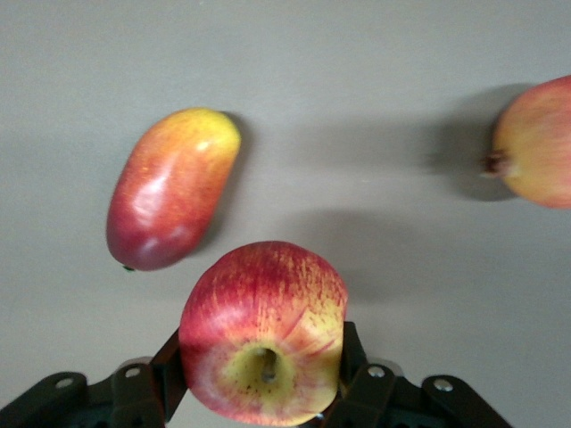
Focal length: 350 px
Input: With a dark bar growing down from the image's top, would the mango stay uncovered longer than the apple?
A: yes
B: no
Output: B: no
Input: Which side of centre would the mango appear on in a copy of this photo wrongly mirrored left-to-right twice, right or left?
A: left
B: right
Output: A: left
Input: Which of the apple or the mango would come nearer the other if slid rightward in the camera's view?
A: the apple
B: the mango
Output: B: the mango
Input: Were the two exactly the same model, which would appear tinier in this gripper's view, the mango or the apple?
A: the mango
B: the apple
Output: A: the mango
